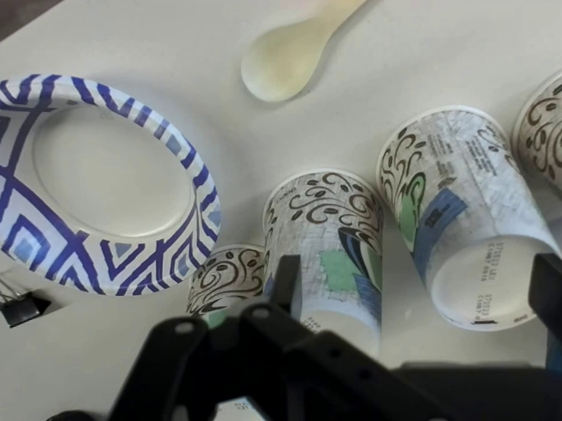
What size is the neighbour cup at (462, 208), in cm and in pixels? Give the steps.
Real size ≈ 13.4 cm
Edge pixels: (419, 115), (517, 324)
Apparent size = √((517 - 419)² + (324 - 115)²) = 231 px
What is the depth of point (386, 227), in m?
0.32
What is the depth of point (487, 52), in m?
0.24
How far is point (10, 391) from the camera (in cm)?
41.3
